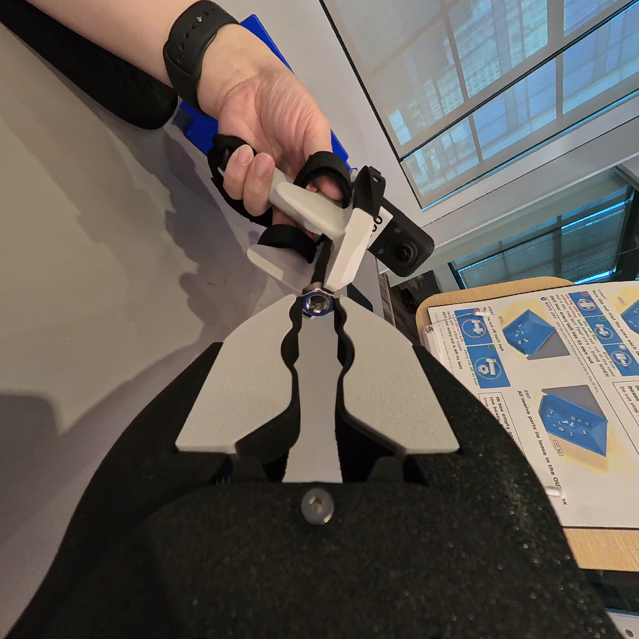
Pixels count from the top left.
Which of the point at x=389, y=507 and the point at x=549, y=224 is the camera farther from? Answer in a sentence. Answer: That's the point at x=549, y=224.
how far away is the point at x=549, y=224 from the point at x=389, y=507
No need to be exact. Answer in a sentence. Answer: It's about 479 centimetres.
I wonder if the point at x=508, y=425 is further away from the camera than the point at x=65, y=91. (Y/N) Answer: Y
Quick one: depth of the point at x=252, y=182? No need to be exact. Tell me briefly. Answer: 18 centimetres, roughly.
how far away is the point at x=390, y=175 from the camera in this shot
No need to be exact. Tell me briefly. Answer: 292 centimetres from the camera.
